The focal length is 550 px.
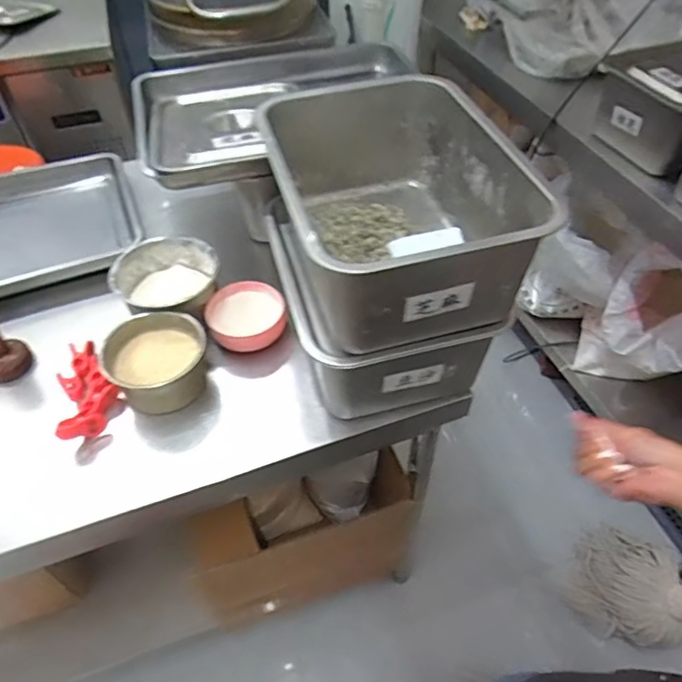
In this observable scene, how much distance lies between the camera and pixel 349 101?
726mm

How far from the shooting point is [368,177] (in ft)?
2.679

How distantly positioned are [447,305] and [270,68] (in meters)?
0.734

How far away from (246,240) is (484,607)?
1058 millimetres

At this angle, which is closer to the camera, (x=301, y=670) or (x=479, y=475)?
(x=301, y=670)

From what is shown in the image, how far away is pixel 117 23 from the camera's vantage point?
2.438m

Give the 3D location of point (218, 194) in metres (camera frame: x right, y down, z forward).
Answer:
(-0.233, -0.278, 1.040)

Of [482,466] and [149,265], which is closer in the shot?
[149,265]

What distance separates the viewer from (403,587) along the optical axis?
1405mm

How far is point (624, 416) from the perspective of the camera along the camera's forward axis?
1634 millimetres

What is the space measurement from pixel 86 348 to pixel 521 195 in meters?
0.610

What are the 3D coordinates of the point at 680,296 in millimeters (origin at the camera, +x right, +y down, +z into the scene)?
(864, -114, 1403)

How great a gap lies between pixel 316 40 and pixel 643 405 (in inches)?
62.70

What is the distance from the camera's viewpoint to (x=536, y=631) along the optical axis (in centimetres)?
130.4

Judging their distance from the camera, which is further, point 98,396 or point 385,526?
point 385,526

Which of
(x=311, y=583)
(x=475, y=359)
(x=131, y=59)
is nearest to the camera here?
(x=475, y=359)

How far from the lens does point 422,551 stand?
1.441m

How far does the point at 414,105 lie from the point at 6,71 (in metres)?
1.349

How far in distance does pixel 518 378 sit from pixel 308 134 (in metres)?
1.267

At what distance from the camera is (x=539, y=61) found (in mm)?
1522

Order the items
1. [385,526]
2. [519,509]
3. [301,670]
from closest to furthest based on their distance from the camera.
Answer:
[385,526]
[301,670]
[519,509]

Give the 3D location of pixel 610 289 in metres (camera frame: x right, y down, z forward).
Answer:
(0.698, -0.133, 1.426)

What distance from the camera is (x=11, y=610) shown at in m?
1.078
